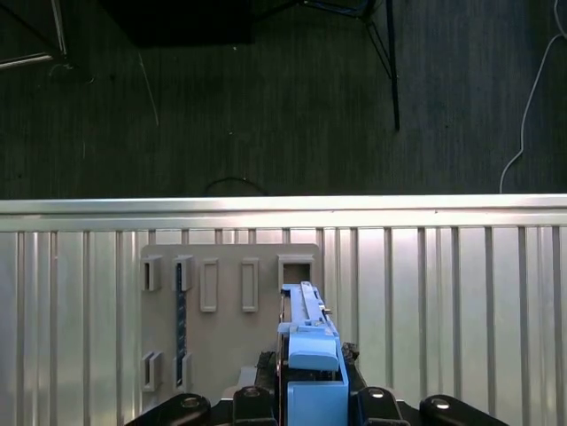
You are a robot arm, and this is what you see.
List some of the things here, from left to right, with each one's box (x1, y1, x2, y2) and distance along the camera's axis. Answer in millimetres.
black metal stand: [0, 0, 92, 83], 1055 mm
black metal stand: [254, 0, 400, 130], 1140 mm

